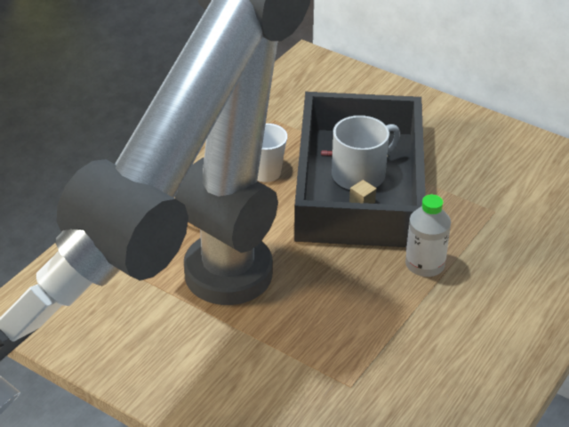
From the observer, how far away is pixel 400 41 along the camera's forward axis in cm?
217.2

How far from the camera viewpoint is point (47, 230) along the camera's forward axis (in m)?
2.845

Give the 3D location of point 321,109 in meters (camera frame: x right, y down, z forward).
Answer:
(0.064, -0.179, 1.975)

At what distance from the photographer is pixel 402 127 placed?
6.523 feet

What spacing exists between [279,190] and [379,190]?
164mm

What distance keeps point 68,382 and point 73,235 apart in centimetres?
36.9

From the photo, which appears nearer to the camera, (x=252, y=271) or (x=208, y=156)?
(x=208, y=156)

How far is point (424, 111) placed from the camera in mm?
2055

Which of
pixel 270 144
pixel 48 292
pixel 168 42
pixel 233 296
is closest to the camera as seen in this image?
pixel 48 292

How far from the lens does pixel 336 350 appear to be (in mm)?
1623

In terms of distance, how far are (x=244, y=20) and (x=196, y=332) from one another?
0.482 m

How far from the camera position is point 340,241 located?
1786 mm

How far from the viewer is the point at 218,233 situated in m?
1.602

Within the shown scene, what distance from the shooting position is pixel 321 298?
1.700 meters

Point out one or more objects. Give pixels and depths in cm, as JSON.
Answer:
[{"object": "bottle", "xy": [428, 237], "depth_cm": 168.4}, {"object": "mug", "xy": [361, 160], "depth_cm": 183.2}]

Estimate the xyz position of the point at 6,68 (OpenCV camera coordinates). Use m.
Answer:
(-0.820, -0.429, 3.377)

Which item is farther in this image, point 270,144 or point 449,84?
point 449,84

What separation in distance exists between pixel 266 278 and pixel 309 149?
13.53 inches
